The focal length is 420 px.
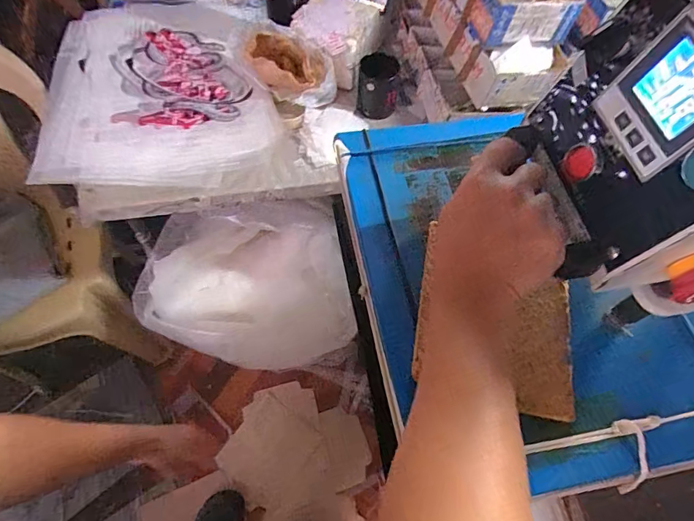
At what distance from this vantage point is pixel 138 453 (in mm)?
544

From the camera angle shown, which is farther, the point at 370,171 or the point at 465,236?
the point at 370,171

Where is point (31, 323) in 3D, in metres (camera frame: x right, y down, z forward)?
(-0.720, 0.143, 0.963)

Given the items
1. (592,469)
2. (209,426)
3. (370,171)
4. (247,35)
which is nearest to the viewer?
(592,469)

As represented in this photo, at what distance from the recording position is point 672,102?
0.828ft

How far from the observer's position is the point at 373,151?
485 millimetres

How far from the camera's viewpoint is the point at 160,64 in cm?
91.9

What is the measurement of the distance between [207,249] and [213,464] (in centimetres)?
64.2

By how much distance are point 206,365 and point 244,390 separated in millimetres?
137

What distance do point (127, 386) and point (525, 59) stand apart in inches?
57.01

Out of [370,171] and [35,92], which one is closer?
[370,171]

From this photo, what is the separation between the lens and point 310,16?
0.86m

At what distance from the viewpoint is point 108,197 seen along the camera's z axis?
2.471 ft

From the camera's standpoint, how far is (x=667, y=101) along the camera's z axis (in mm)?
255

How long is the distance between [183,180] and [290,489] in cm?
89.9

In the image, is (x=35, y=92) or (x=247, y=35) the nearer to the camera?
(x=247, y=35)

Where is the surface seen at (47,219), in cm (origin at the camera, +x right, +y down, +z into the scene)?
(-78.7, -10.7, 110.9)

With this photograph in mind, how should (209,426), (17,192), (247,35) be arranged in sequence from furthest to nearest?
(209,426) > (17,192) > (247,35)

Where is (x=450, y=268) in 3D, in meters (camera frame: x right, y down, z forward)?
(0.074, 0.006, 0.302)

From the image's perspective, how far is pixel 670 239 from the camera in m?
0.25

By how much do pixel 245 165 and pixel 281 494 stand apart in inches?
35.95

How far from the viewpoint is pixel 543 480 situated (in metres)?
0.33

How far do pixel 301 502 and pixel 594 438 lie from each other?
3.350ft
